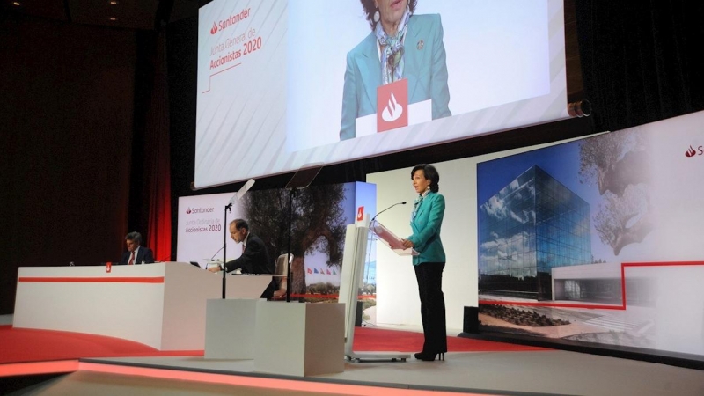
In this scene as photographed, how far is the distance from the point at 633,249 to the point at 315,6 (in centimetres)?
408

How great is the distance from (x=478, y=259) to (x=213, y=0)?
5163mm

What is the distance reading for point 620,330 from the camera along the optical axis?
4.74m

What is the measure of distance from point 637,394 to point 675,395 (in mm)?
188

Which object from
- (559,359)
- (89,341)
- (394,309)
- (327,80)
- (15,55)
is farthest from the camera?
(15,55)

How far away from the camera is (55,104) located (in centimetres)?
1006

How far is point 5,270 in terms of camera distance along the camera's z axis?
9.43m

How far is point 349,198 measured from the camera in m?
7.62

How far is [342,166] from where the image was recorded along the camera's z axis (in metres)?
8.18

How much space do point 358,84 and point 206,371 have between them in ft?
11.2

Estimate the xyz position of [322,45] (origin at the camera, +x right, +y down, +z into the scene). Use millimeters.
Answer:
(-315, -1631, 6590)

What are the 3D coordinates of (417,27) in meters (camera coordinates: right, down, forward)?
(0.59, -1.53, 5.55)

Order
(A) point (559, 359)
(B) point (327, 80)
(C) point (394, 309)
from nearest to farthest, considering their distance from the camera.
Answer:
(A) point (559, 359), (B) point (327, 80), (C) point (394, 309)

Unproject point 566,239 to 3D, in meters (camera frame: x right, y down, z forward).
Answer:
(1.86, 0.36, 5.35)

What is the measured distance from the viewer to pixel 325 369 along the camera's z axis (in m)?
3.32

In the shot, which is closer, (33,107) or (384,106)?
(384,106)

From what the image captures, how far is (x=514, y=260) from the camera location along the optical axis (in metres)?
5.96

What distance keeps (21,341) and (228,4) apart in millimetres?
4952

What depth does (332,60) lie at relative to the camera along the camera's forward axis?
21.1 ft

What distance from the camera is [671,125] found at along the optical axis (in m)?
4.38

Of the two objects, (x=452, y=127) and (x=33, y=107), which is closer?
(x=452, y=127)

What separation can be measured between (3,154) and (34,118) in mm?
755

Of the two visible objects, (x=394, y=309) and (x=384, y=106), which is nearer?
(x=384, y=106)
